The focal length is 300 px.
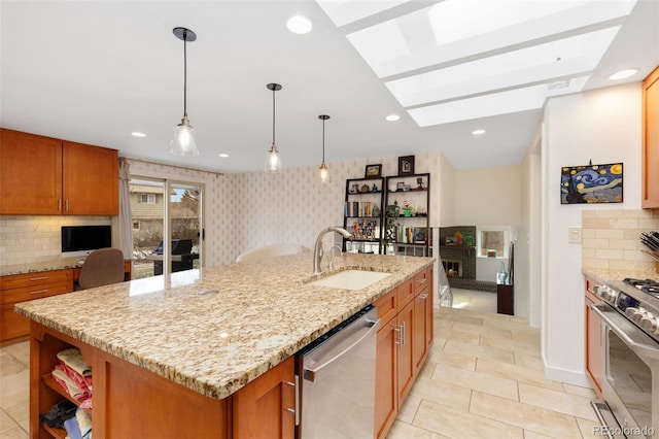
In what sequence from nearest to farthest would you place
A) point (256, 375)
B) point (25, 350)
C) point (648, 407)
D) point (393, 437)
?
1. point (256, 375)
2. point (648, 407)
3. point (393, 437)
4. point (25, 350)

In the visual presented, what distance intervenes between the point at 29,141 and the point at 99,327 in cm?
390

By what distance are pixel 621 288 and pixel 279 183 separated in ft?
16.8

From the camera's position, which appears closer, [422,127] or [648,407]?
[648,407]

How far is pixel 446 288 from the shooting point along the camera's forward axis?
5172mm

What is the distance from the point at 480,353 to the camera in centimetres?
283

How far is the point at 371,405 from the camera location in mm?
1385

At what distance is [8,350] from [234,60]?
382cm

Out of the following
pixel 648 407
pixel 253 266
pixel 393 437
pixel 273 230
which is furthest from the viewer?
pixel 273 230

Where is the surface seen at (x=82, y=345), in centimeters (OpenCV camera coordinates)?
(-88, 45, 106)

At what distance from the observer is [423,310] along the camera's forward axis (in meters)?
2.47

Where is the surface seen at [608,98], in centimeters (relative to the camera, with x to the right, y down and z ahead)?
(209, -91, 224)

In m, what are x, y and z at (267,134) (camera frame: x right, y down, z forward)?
(-0.74, -1.02, 3.56)

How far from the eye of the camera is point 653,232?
2105 mm

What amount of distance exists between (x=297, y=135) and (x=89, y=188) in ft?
9.65

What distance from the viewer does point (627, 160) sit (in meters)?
2.19

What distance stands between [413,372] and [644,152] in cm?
228

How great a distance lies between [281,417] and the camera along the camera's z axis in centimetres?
89

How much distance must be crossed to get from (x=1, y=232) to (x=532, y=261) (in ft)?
20.4

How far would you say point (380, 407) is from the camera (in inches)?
61.9

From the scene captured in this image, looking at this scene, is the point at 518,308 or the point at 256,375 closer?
the point at 256,375

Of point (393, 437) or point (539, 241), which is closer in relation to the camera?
point (393, 437)

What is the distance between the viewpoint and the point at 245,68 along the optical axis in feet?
6.69
